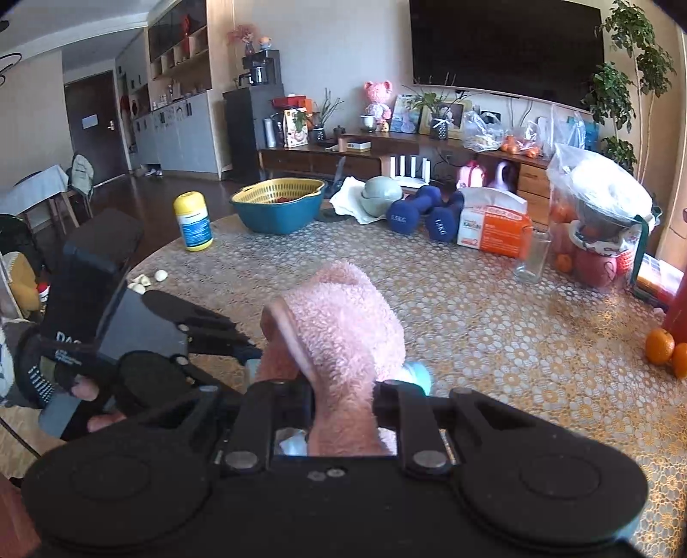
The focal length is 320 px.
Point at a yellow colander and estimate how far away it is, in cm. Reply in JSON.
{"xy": [279, 206], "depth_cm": 54.4}
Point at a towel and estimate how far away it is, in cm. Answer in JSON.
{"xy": [343, 326], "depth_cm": 11.2}
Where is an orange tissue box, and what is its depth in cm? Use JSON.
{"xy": [493, 227], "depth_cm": 48.8}
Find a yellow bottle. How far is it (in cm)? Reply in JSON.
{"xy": [193, 220], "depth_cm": 54.4}
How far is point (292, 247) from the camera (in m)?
0.568
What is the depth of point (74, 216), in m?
2.331
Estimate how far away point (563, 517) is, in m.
0.032
